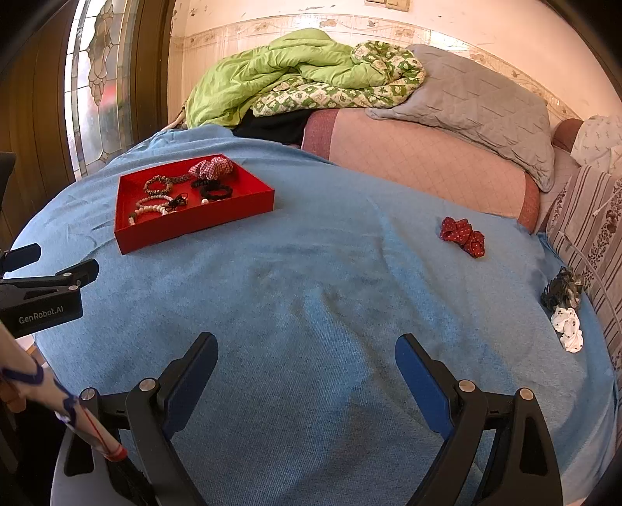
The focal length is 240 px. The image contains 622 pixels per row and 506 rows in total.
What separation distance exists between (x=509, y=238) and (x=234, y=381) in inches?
24.60

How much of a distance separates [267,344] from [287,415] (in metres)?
0.06

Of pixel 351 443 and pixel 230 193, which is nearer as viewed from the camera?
pixel 351 443

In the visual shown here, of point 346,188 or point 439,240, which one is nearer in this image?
point 439,240

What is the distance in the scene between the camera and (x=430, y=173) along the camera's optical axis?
563mm

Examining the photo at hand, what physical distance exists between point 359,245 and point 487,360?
0.22 meters

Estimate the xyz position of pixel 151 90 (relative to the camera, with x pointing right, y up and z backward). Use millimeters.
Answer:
(-774, 888, -752)

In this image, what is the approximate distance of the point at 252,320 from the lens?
0.20 m

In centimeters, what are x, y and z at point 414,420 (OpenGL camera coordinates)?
(8.3, -11.6, -14.0)

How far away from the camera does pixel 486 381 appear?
0.535ft

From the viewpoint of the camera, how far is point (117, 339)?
15.8 centimetres

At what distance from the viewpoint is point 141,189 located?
0.37 meters

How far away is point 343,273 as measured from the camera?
0.27 meters

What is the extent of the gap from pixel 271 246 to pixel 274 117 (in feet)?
1.94

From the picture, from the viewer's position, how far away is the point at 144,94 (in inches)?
28.55

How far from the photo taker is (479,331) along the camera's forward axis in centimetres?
21.4

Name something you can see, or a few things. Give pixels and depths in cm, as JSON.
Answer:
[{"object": "blue cloth", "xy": [311, 311], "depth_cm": 21.8}, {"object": "red tray", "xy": [186, 229], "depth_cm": 28.7}]

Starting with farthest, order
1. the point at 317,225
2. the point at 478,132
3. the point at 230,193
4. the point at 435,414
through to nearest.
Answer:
the point at 478,132 → the point at 230,193 → the point at 317,225 → the point at 435,414
